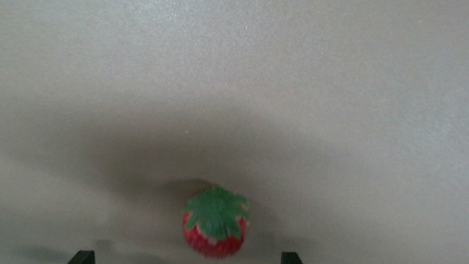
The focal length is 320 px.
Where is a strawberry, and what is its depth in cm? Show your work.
Position in the image: (216, 220)
Opposite edges: (204, 255), (223, 189)
Span in the image = √((223 - 204)² + (255 - 189)²) = 69 px
True span ≈ 3.1 cm
Distance = focal length · true span / span in the image = 320 · 3.1 / 69 = 14.4 cm
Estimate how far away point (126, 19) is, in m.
0.14
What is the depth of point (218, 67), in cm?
14.6
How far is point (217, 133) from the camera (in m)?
0.15
